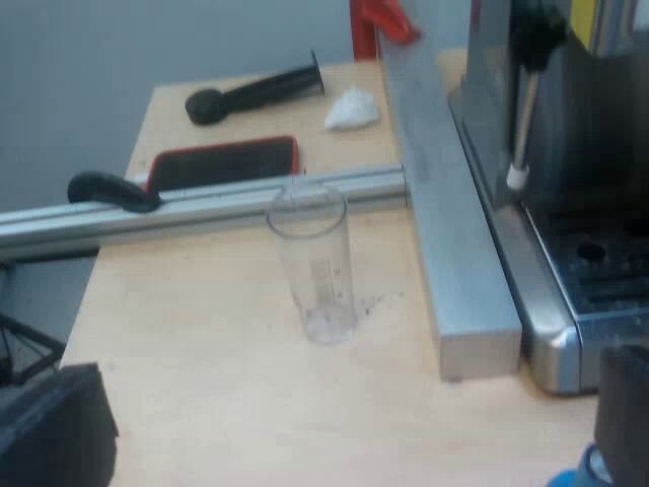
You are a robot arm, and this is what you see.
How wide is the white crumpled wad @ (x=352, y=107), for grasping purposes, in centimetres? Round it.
5

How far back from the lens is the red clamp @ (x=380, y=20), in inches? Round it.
27

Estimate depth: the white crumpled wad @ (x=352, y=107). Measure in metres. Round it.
0.65

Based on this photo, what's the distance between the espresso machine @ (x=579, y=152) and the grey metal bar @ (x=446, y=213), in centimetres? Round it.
10

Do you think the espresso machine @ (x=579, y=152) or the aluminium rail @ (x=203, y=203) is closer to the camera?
espresso machine

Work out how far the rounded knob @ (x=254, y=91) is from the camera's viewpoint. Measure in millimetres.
704

